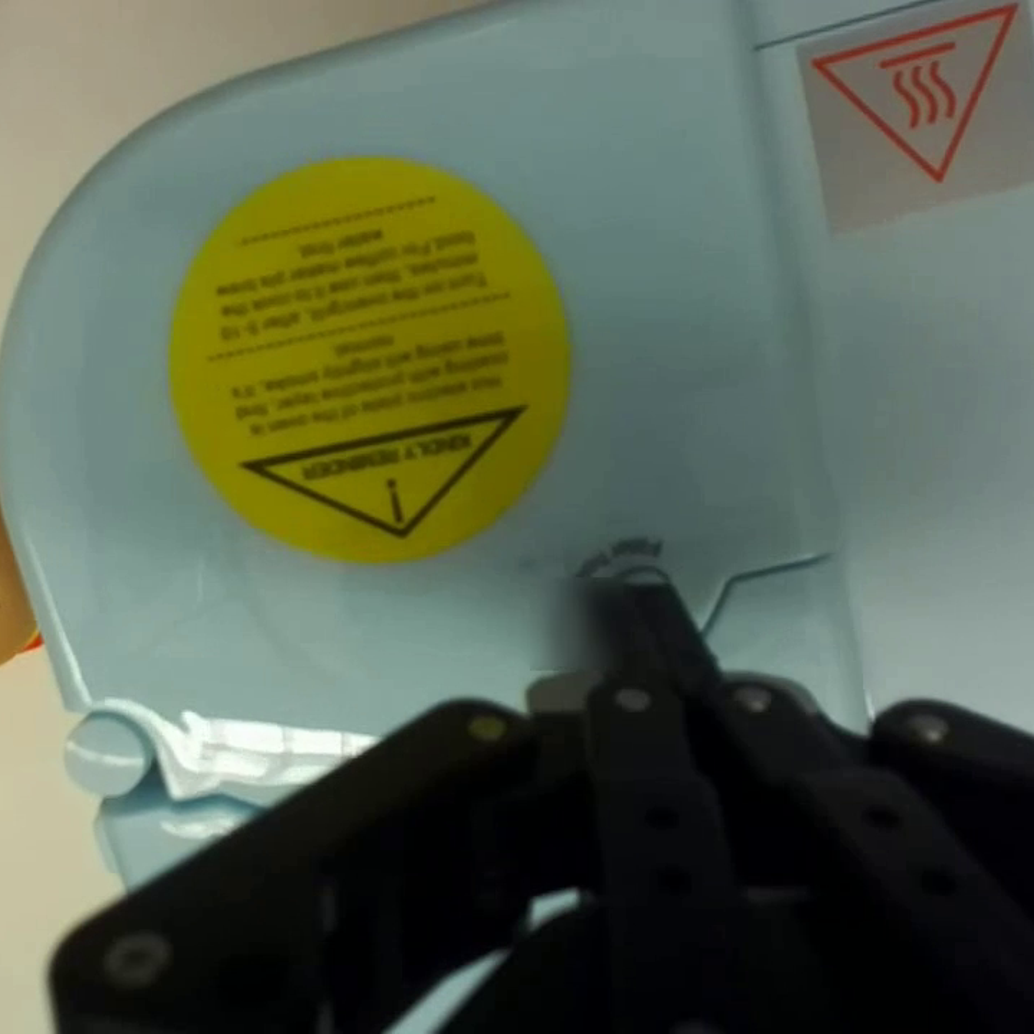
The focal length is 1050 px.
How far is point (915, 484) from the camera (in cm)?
17.3
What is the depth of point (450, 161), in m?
0.162
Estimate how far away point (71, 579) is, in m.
0.182
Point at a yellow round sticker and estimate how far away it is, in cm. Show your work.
Position in the image: (369, 359)
Edges: (369, 158), (369, 563)
Size in pixels = 563 - 158 = 405 px
Actual size ≈ 6.5 cm
Depth = focal length * actual size / size in pixels = 1050 * 6.5 / 405 = 16.9 cm
